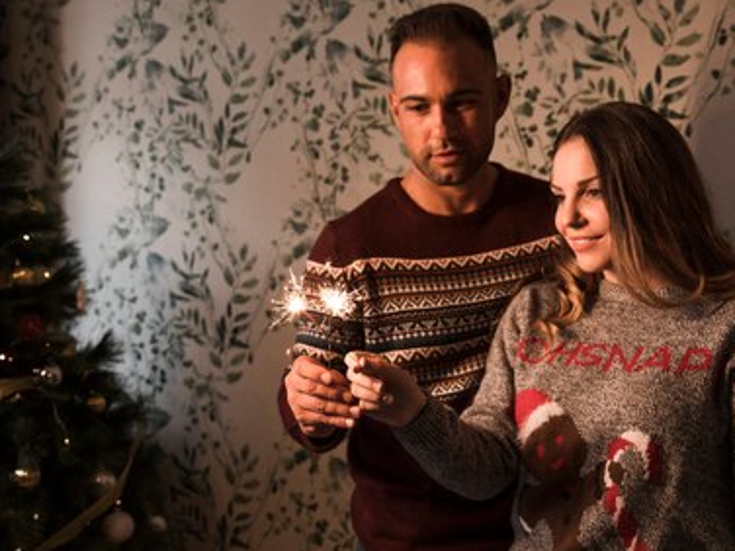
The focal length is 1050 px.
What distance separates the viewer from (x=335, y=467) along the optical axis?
2401 mm

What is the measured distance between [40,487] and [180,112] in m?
1.03

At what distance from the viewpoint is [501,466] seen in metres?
1.31

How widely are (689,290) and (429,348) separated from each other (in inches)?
15.9

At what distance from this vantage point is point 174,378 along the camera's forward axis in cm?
268

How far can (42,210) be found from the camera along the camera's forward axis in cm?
213

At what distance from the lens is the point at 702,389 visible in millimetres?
1203

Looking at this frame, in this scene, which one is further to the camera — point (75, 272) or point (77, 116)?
point (77, 116)

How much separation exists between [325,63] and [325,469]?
933 mm

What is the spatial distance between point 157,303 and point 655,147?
5.60 feet

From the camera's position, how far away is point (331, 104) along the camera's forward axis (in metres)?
2.36

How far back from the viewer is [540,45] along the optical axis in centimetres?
205

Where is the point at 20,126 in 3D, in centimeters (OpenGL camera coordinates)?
(-98, 42, -293)

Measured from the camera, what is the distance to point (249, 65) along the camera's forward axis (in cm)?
249

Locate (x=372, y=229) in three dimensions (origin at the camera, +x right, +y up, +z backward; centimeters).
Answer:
(1, 7, -159)

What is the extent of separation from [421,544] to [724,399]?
0.53 metres

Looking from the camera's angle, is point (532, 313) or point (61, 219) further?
point (61, 219)

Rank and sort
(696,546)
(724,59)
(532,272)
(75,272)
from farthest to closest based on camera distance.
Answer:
(75,272)
(724,59)
(532,272)
(696,546)

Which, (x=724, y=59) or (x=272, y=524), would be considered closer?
(x=724, y=59)

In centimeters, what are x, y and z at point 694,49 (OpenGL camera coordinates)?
(58, 40, -186)

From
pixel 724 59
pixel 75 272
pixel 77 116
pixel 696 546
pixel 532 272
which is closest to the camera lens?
pixel 696 546

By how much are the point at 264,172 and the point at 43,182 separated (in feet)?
2.64

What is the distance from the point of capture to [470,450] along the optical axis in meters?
1.28
